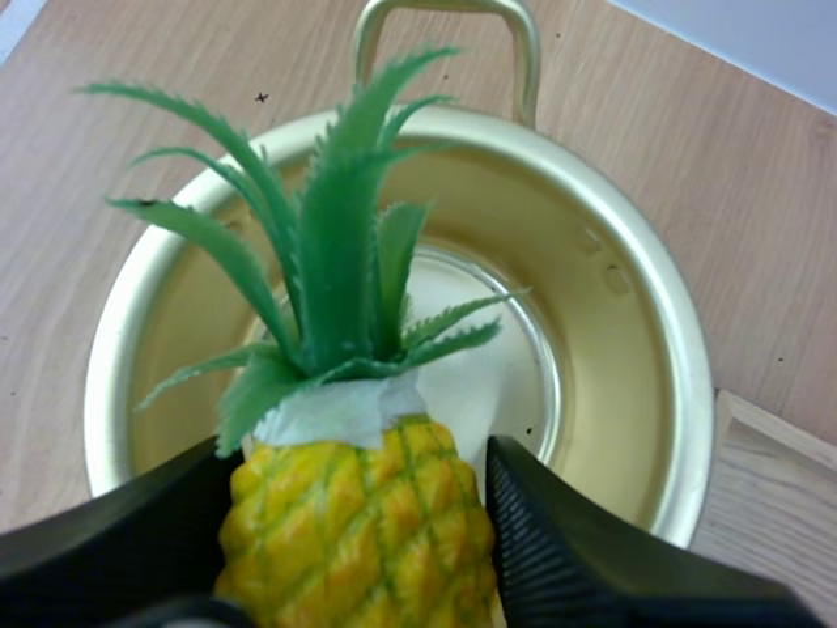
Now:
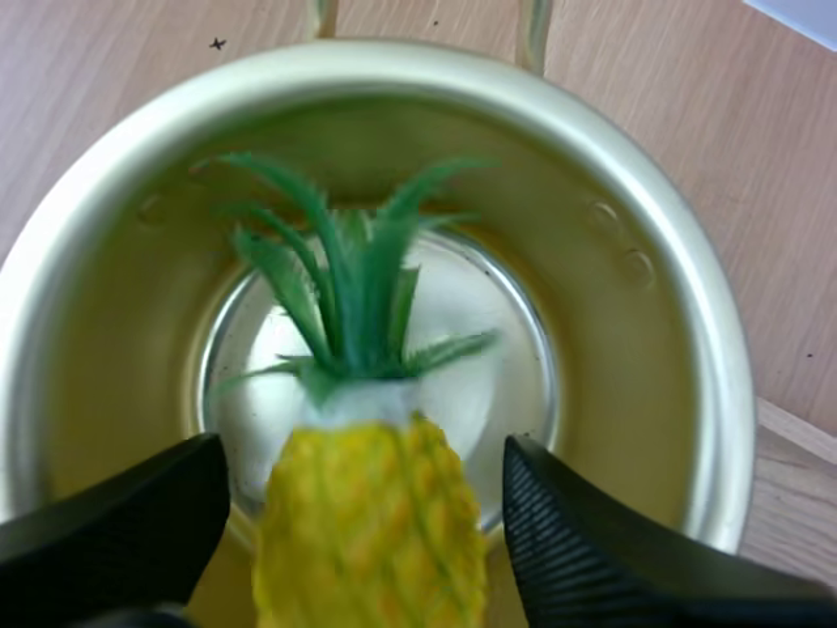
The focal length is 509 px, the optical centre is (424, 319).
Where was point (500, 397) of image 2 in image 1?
[506, 396]
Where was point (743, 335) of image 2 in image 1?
[702, 333]
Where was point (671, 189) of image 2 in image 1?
[639, 216]
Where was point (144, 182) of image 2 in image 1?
[220, 216]
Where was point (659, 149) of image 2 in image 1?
[642, 181]
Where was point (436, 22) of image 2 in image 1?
[446, 76]
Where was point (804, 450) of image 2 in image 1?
[774, 440]
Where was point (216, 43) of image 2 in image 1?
[260, 97]
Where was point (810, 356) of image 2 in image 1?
[781, 360]
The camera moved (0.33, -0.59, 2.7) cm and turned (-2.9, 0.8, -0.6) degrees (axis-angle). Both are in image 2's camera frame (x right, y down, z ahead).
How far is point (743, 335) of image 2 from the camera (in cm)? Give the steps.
Match in image 1: (702, 333)
Lens distortion: small
With the camera's turn undone = (702, 333) rotated by (2.9, -0.8, 0.6) degrees = (693, 310)
Disparity in x = 693 - 743 = -50 px
Pixels from centre = 693 - 424 = 269 px
Depth = (focal length × move right - pixels from centre × move ahead) / disparity = (509 × 0.33 - 269 × 2.7) / (-50) = (167.97 - 726.3) / (-50) = -558.33 / (-50) = 11.2 cm
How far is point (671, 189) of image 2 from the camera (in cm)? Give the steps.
Match in image 1: (639, 216)
Lens distortion: small
With the camera's turn undone = (639, 216) rotated by (2.9, -0.8, 0.6) degrees = (634, 192)
Disparity in x = 634 - 671 = -37 px
Pixels from centre = 634 - 424 = 210 px
Depth = (focal length × move right - pixels from centre × move ahead) / disparity = (509 × 0.33 - 210 × 2.7) / (-37) = (167.97 - 567) / (-37) = -399.03 / (-37) = 10.8 cm
